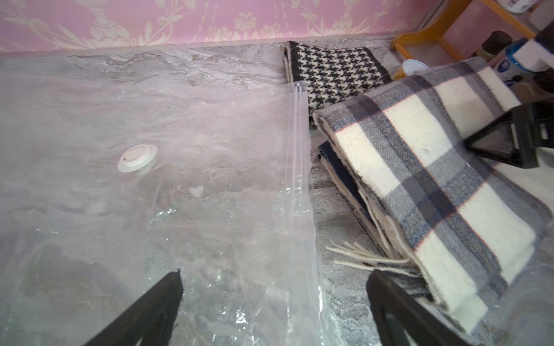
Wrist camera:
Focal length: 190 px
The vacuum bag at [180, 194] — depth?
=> I'd estimate 28.7 centimeters.
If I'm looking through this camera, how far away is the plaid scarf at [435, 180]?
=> Approximately 23.6 centimeters.
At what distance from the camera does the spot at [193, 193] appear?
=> Depth: 29.1 centimeters.
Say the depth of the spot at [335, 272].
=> The depth is 27.4 centimeters.
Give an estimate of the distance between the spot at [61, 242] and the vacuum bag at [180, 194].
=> Close to 14.2 centimeters.
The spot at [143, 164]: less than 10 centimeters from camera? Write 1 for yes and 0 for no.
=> 0
